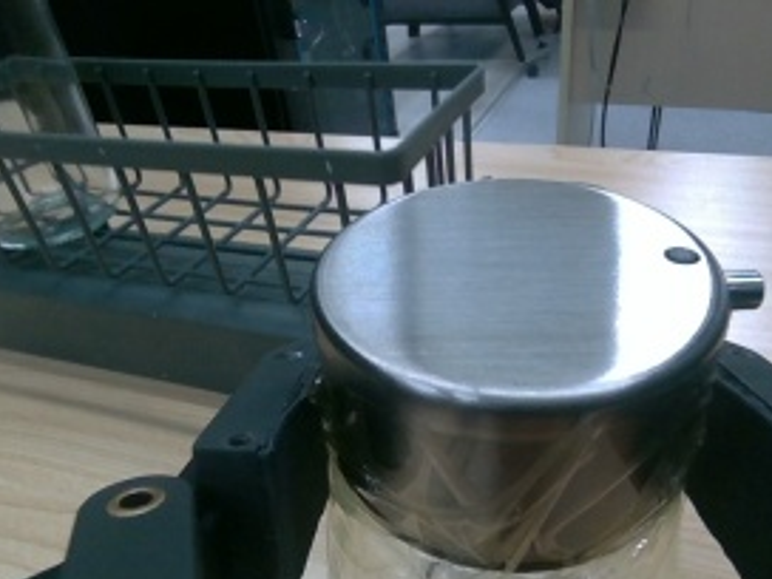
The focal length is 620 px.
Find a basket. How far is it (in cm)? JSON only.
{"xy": [168, 296], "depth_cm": 23.0}
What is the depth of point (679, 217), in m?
0.337
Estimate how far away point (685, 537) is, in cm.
18.1
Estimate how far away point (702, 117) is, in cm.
222.6
